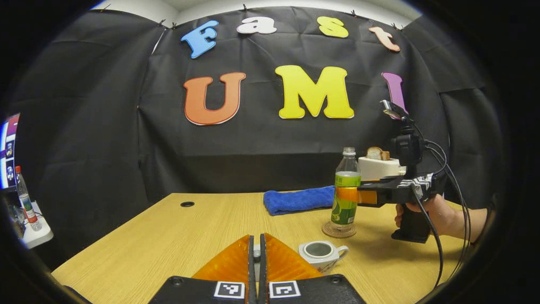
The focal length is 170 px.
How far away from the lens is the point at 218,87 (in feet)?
2.36

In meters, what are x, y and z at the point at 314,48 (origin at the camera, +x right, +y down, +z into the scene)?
(0.245, -0.621, 0.715)

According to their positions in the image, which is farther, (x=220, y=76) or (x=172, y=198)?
(x=220, y=76)

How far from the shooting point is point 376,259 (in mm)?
206

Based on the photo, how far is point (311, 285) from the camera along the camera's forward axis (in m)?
0.06

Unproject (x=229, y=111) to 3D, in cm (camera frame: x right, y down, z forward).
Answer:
(-17.3, -20.5, 71.4)

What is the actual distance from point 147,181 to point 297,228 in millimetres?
739

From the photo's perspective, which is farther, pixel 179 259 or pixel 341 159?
pixel 341 159

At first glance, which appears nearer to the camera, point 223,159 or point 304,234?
point 304,234

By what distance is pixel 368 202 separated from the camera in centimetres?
26.7

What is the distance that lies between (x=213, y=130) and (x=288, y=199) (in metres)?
0.45

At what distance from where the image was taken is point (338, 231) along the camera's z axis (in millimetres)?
337

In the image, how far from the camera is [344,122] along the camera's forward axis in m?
0.70

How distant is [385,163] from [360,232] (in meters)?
0.29

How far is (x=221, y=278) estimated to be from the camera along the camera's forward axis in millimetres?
66

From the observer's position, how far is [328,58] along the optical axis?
2.340 ft

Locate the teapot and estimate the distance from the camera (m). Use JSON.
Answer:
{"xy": [321, 253], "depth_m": 0.203}

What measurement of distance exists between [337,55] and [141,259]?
1145mm
